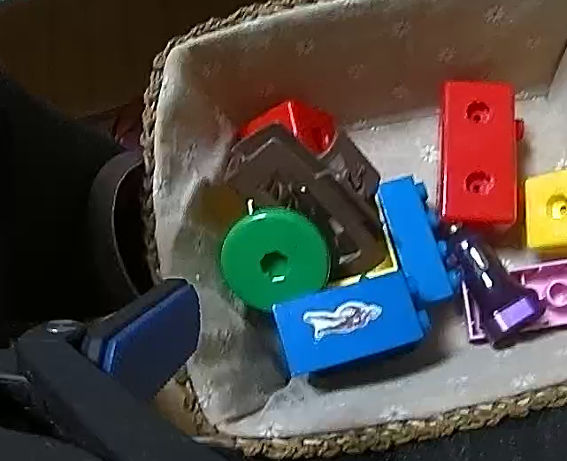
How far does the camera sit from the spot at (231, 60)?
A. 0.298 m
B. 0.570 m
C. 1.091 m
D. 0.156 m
A
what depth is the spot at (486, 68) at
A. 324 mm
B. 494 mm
A
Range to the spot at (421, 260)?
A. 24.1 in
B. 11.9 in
B
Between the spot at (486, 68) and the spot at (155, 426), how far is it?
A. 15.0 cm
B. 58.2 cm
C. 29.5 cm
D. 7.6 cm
C
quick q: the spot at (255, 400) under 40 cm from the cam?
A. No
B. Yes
B
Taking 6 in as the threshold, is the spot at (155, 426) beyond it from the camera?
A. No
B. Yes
A
